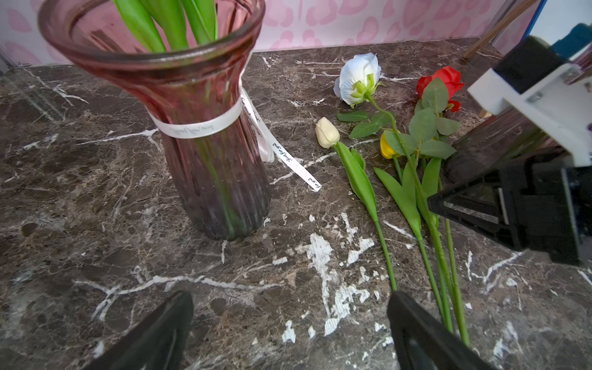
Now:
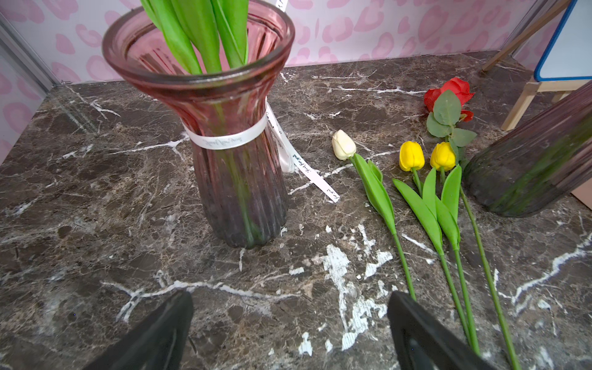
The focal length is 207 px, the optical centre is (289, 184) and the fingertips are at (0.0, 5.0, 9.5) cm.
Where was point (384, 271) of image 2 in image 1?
[366, 258]
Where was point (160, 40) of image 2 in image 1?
[114, 15]
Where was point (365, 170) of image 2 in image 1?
[347, 159]
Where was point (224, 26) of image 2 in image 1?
[188, 1]
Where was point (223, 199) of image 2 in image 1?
[198, 191]
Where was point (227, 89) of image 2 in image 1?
[188, 70]
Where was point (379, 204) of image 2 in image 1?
[362, 192]
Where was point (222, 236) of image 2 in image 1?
[201, 228]
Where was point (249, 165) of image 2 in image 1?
[225, 154]
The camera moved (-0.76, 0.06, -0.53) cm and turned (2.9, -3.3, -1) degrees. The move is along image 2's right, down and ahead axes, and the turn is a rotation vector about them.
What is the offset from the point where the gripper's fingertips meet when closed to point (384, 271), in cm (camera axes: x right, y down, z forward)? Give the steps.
Match in image 1: (366, 258)
Lens distortion: small
Without the rotation = (366, 258) rotated by (-2.9, 3.3, 1) degrees = (380, 273)
Parallax in x = 380 − 384 = -4 px, too small to triangulate
Estimated depth ≈ 25.7 cm
Right of the camera ≈ 11.8 cm
Down from the camera ≈ 10.2 cm
Offset = (right, down, depth) − fingertips = (11.8, 10.2, 25.7) − (0.0, 5.0, 9.5) = (11.8, 5.2, 16.2) cm
Between the fingers? no
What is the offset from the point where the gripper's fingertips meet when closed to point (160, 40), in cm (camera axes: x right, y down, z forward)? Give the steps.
Match in image 1: (114, 15)
Lens distortion: small
Without the rotation = (114, 15) rotated by (-2.9, 3.3, 1) degrees = (142, 36)
Parallax in x = 142 − 160 = -18 px
Pixels from centre = 142 − 289 = -147 px
Depth = (focal length × move right − pixels from centre × move ahead) ÷ parallax = (207 × (-0.76) − (-147) × (-0.53)) ÷ (-18) = (-157.32 − 77.91) ÷ (-18) = -235.23 ÷ (-18) = 13.1 cm
Right of the camera ≈ -8.1 cm
Down from the camera ≈ -8.5 cm
Offset = (right, down, depth) − fingertips = (-8.1, -8.5, 13.1) − (0.0, 5.0, 9.5) = (-8.1, -13.5, 3.6) cm
Between the fingers? no
